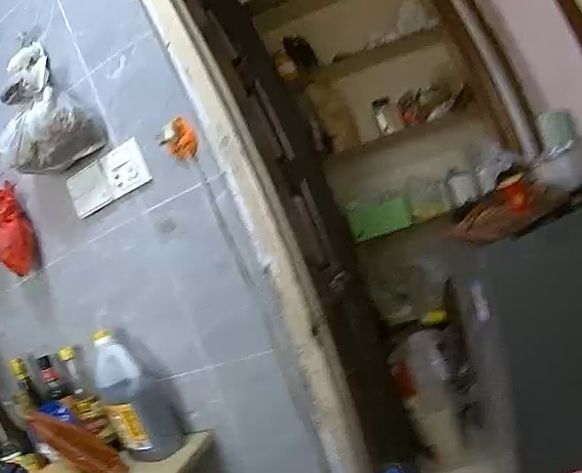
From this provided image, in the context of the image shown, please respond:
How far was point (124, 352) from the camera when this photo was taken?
71.3cm

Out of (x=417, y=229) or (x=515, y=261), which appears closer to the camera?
(x=515, y=261)

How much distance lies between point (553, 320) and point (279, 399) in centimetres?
69.7

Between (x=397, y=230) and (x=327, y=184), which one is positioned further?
(x=397, y=230)

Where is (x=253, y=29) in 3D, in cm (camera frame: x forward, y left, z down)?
(151.3, 10.0, -76.9)

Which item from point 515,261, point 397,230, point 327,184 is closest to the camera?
point 515,261

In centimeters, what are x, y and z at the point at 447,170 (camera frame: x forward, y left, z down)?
(190.1, -69.9, -32.1)

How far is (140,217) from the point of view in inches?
29.46

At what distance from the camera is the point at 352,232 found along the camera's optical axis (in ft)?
5.979

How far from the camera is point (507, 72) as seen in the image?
154.7 centimetres

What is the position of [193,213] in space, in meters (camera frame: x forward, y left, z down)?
(0.726, 0.158, -0.040)

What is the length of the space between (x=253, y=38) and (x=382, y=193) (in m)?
0.868

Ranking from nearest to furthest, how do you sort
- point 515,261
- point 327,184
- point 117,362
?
point 117,362, point 515,261, point 327,184

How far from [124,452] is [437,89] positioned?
183.0 cm

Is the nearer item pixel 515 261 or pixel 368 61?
pixel 515 261

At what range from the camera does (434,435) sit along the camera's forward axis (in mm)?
1508

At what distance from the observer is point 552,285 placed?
3.031ft

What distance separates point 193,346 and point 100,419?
0.263m

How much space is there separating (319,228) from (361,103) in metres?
0.793

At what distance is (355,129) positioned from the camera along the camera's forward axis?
1.980 metres

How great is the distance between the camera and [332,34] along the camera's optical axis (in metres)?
1.943

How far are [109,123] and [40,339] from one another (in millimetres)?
495

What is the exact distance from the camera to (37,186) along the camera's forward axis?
0.796 metres
